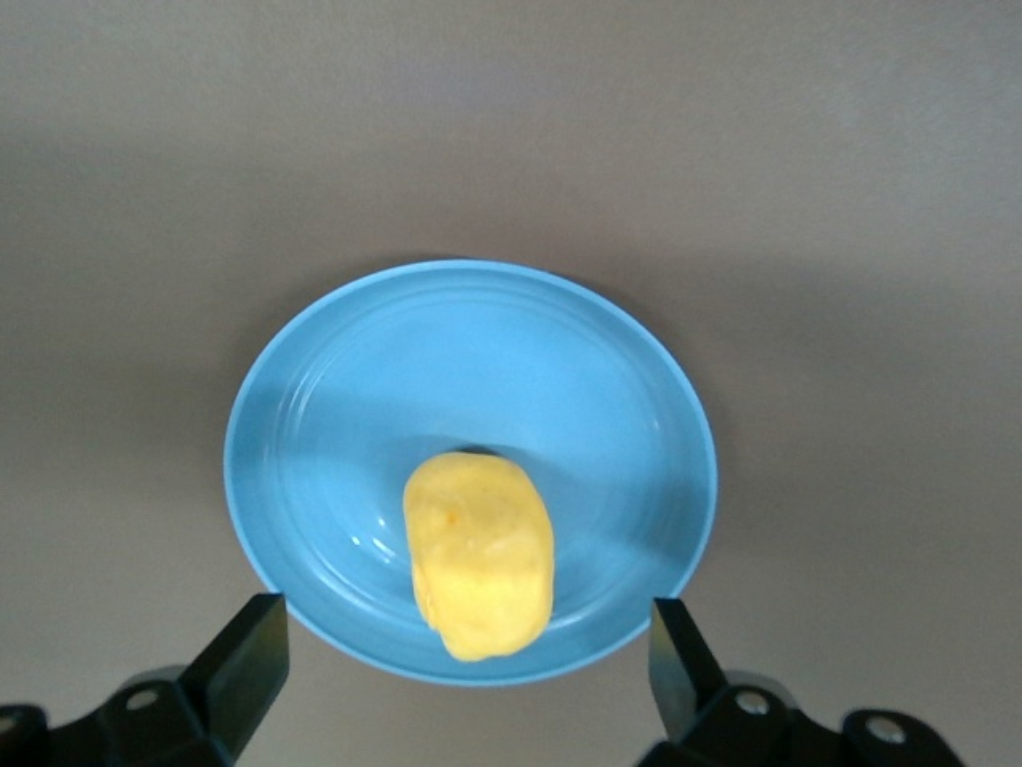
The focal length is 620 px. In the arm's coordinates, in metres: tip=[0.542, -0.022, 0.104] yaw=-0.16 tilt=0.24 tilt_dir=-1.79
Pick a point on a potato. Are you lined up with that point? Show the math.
Potato: pixel (481, 550)
Going straight down, the gripper lands at: (488, 452)
Offset right in the image ≈ -0.002 m
Offset up in the image ≈ -0.027 m
Image right, in the arm's axes = (cos(yaw), sin(yaw)) = (cos(-0.16), sin(-0.16)) = (0.987, -0.159)
Image up, in the arm's axes = (-sin(yaw), cos(yaw)) = (0.159, 0.987)
Move = offset right * image right + offset up * image up = -0.002 * (0.987, -0.159) + (-0.027) * (0.159, 0.987) = (-0.006, -0.026) m
New position = tip + move = (0.542, -0.022) + (-0.006, -0.026) = (0.536, -0.048) m
Length of the move = sqrt((-0.006)^2 + (-0.026)^2) = 0.027 m
Lined up (within 0.02 m)? 0.027 >= 0.02, so no
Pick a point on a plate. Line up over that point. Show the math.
Plate: pixel (607, 385)
Going straight down, the gripper lands at: (488, 452)
Offset right in the image ≈ 0.047 m
Offset up in the image ≈ 0.027 m
Image right, in the arm's axes = (cos(yaw), sin(yaw)) = (cos(-0.16), sin(-0.16)) = (0.987, -0.159)
Image up, in the arm's axes = (-sin(yaw), cos(yaw)) = (0.159, 0.987)
Move = offset right * image right + offset up * image up = 0.047 * (0.987, -0.159) + 0.027 * (0.159, 0.987) = (0.051, 0.019) m
New position = tip + move = (0.542, -0.022) + (0.051, 0.019) = (0.593, -0.003) m
Length of the move = sqrt(0.051^2 + 0.019^2) = 0.054 m
Lined up before the move (within 0.02 m)? 0.054 >= 0.02, so no
